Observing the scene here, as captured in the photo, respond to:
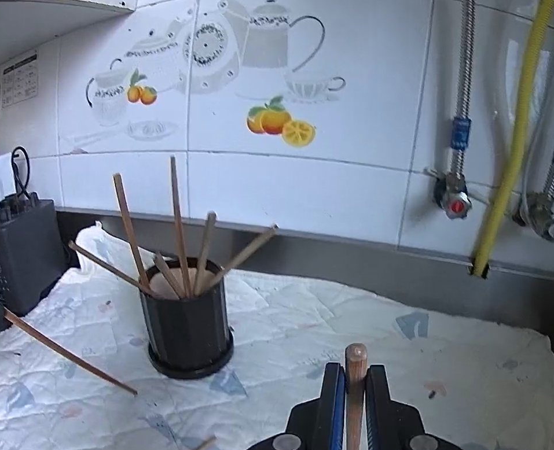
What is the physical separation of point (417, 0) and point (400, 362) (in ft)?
1.57

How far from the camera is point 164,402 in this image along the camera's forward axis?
34.9cm

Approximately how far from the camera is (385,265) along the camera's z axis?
0.47m

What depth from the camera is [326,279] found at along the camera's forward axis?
50.6 centimetres

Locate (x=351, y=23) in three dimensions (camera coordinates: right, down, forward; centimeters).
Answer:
(8.3, -27.2, 41.2)

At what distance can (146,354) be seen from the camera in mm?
425

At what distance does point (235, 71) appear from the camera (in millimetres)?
479

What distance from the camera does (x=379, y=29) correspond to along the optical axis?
1.322 feet

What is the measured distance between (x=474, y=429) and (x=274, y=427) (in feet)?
0.71

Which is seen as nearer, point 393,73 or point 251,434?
point 251,434

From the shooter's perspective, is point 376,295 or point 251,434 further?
point 376,295

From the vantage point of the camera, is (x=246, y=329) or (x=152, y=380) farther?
(x=246, y=329)

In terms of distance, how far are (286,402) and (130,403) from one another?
183 mm

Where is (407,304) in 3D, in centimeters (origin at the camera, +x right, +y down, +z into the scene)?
(18.7, 11.3, 47.7)

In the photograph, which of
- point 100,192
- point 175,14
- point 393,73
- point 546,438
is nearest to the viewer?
point 546,438

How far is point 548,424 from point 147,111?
709 millimetres

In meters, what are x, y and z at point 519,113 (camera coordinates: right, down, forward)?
(0.277, -0.147, 0.337)

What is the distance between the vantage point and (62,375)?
374 millimetres

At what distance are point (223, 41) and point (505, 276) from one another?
0.53 metres

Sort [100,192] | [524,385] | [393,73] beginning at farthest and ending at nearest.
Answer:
[100,192] → [393,73] → [524,385]

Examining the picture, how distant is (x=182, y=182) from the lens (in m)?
0.56

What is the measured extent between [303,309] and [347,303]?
0.06m

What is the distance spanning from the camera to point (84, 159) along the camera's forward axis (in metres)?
0.61
